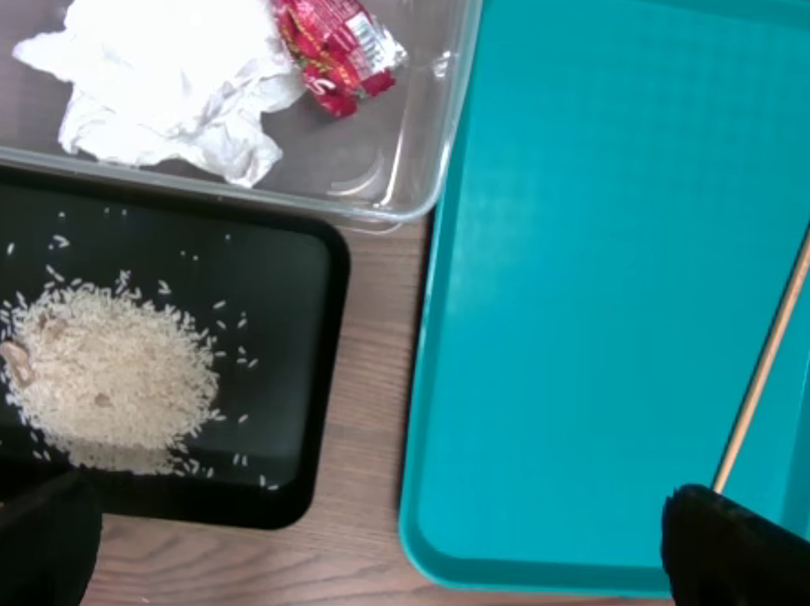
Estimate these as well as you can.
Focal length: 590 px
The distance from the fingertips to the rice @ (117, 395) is 32.2 centimeters.
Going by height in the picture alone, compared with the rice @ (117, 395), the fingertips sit lower.
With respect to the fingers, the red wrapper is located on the left.
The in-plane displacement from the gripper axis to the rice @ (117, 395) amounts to 16.8 centimeters left and 14.5 centimeters down.
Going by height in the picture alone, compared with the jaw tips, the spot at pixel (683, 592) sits lower.
